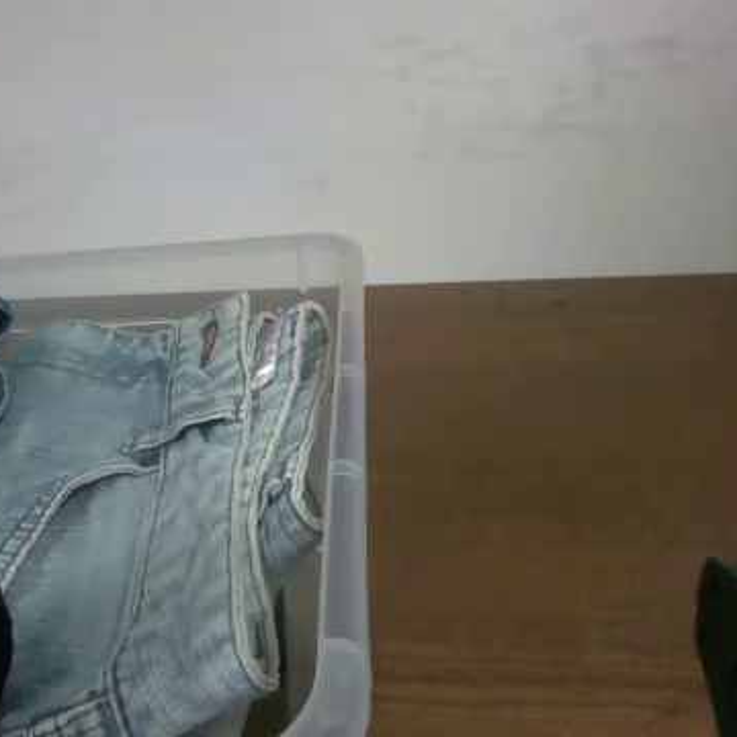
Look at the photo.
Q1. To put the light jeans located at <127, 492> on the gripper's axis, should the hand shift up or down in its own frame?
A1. down

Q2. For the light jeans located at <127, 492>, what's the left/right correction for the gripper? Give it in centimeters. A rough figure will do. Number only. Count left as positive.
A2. 7

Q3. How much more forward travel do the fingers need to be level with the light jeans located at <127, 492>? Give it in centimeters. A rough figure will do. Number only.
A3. 13

